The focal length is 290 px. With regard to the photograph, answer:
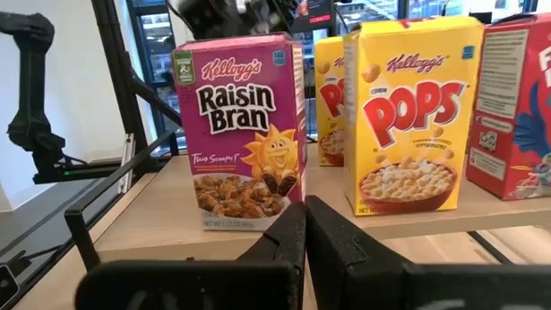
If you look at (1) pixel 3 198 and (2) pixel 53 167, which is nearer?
(2) pixel 53 167

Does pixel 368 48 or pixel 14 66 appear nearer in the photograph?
pixel 368 48

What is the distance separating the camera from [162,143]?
1.169 ft

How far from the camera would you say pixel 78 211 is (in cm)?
19.0

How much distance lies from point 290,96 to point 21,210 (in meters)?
3.27

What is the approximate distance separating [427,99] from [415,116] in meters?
0.01

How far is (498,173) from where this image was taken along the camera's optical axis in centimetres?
21.1

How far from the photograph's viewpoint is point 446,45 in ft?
0.56

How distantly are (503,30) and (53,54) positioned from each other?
3.58 m

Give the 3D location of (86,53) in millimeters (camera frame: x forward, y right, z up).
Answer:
(2838, -1830, 985)

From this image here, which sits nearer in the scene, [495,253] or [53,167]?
[495,253]

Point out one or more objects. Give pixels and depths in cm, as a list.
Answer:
- Raisin Bran box (241, 130): 18.0 cm

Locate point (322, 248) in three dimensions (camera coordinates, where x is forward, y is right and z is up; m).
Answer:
(0.076, 0.012, -0.024)

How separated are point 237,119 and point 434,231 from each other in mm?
154

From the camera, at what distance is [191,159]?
0.19 m

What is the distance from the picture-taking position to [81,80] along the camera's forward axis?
2.91 metres

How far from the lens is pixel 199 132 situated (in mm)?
185

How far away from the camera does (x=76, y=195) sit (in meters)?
2.76
